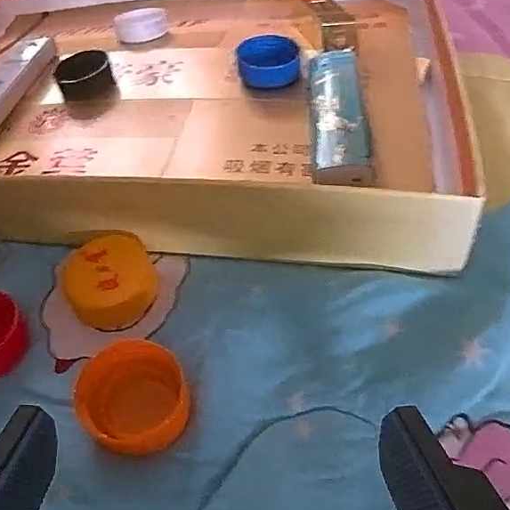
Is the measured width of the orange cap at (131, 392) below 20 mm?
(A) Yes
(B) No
B
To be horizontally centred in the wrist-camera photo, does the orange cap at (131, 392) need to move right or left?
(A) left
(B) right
B
